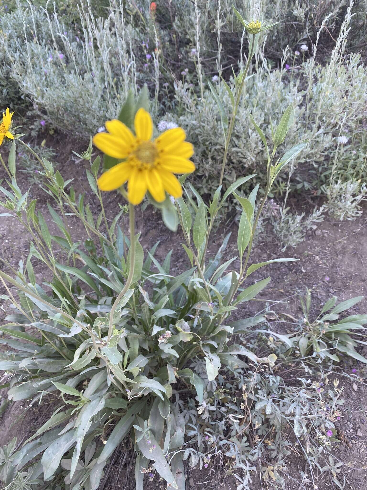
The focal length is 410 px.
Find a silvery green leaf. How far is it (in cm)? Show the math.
Pixel: (156, 459)
Edges: (138, 432), (176, 487)
Size in pixels = √((176 - 138)² + (487 - 432)²) = 67 px
Physical size ≈ 7.6 cm
Distance = focal length · physical size / size in pixels = 410 · 7.6 / 67 = 46.5 cm
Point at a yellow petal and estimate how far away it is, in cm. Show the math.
Pixel: (111, 145)
Edges: (93, 136), (128, 153)
Size in pixels = √((128 - 93)² + (153 - 136)²) = 39 px
Physical size ≈ 2.6 cm
Distance = focal length · physical size / size in pixels = 410 · 2.6 / 39 = 27.3 cm
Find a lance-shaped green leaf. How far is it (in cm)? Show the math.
Pixel: (220, 109)
Edges: (208, 80), (225, 136)
Size in pixels = √((225 - 208)² + (136 - 80)²) = 59 px
Physical size ≈ 6.6 cm
Distance = focal length · physical size / size in pixels = 410 · 6.6 / 59 = 45.9 cm
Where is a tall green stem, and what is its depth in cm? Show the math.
Pixel: (235, 109)
Edges: (219, 184), (254, 34)
Size in pixels = √((254 - 219)² + (184 - 34)²) = 154 px
Physical size ≈ 15.6 cm
Distance = focal length · physical size / size in pixels = 410 · 15.6 / 154 = 41.5 cm
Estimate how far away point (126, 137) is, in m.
0.274
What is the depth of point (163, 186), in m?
0.276
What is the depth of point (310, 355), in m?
0.618
